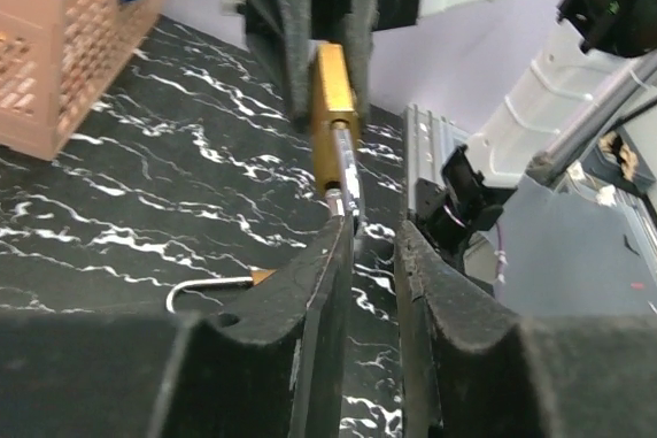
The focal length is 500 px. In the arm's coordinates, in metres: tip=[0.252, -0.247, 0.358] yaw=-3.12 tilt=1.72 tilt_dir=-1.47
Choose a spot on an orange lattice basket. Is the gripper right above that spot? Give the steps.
Orange lattice basket: at (20, 40)
Going straight down, the gripper lands: below the image
Error right in the image ≈ -0.233 m
Error up in the image ≈ 0.278 m
Image right, in the arm's axes = (cos(yaw), sin(yaw)) = (cos(-3.12), sin(-3.12)) = (-1.000, -0.022)
Image up, in the arm's axes = (-sin(yaw), cos(yaw)) = (0.022, -1.000)
Move = error right · image right + error up · image up = -0.233 · (-1.000, -0.022) + 0.278 · (0.022, -1.000) = (0.239, -0.273) m
Goal = tip + move = (0.252, -0.247) + (0.239, -0.273) = (0.491, -0.520) m
Distance to move = √(0.239² + (-0.273)²) = 0.363 m
Lined up (within 0.02 m)? 0.363 ≥ 0.02, so no
